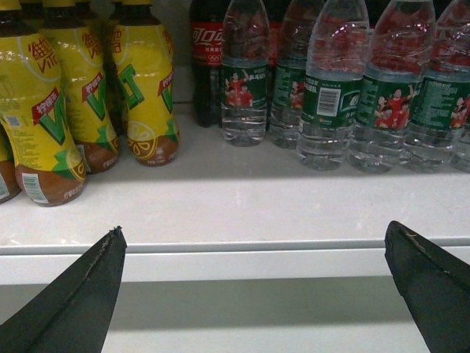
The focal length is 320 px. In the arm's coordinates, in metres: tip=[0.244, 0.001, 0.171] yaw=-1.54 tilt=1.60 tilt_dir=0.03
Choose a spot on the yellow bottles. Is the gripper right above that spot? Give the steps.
Yellow bottles: pixel (25, 99)
Spot straight below the gripper: below the picture
Error right in the picture ~ -0.180 m
Error up in the picture ~ 0.197 m
Picture right, in the arm's axes = (cos(yaw), sin(yaw)) = (cos(-1.54), sin(-1.54)) = (0.031, -1.000)
Picture up, in the arm's axes = (-sin(yaw), cos(yaw)) = (1.000, 0.031)
Move = error right * picture right + error up * picture up = -0.180 * (0.031, -1.000) + 0.197 * (1.000, 0.031) = (0.191, 0.186) m
New position = tip + move = (0.244, 0.001) + (0.191, 0.186) = (0.435, 0.187) m
Distance to move = sqrt(0.191**2 + 0.186**2) = 0.267 m
Lined up (within 0.02 m)? 0.267 >= 0.02, so no
